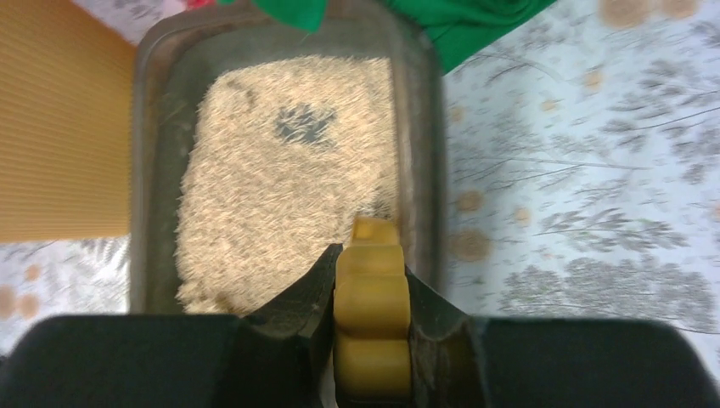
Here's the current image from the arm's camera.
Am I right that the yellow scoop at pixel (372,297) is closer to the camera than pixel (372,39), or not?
yes
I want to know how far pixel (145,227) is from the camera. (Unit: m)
0.316
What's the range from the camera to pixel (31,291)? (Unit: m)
0.427
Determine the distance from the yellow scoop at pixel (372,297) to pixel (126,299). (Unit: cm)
41.2
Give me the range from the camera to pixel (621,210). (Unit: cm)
29.6
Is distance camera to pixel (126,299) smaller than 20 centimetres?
no
